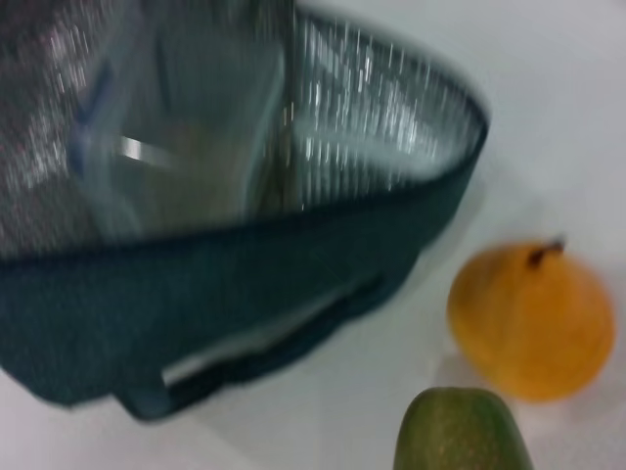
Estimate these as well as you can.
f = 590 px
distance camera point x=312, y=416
30.4 centimetres
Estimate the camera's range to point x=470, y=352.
28.4 centimetres
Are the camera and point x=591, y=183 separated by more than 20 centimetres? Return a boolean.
True
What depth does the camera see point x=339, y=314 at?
32.4 centimetres
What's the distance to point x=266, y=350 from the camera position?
31.7 centimetres
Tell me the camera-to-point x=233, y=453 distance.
29.8 centimetres
